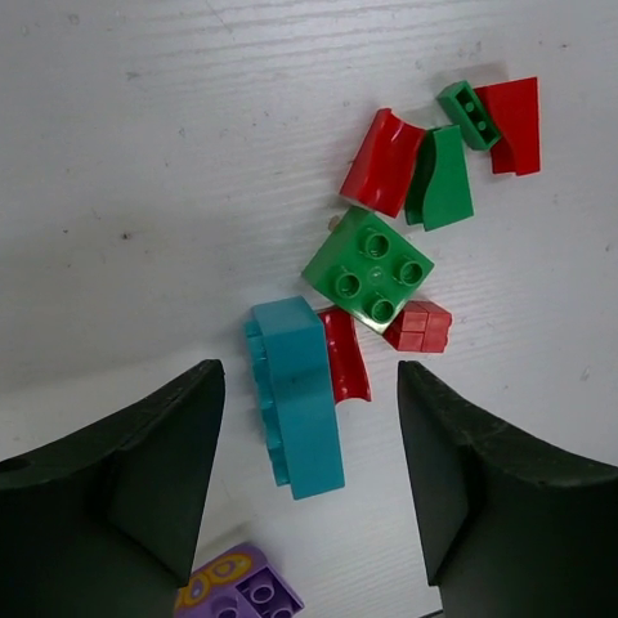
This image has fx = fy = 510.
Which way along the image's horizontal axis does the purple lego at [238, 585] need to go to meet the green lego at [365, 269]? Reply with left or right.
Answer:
right
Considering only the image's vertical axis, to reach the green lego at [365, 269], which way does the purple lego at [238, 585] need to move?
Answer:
up
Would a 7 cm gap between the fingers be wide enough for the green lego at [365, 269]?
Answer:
yes
